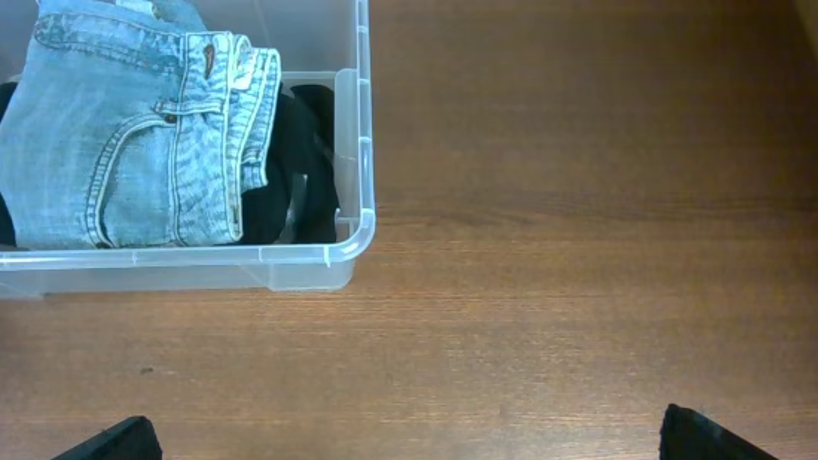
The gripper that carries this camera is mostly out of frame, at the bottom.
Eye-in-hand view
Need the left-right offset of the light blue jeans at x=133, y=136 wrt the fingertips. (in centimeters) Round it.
19 cm to the left to line up with the light blue jeans.
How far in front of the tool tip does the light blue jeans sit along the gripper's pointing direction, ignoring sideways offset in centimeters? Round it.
Still 29 cm.
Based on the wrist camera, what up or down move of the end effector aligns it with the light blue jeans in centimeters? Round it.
That's 1 cm up, gripper frame.
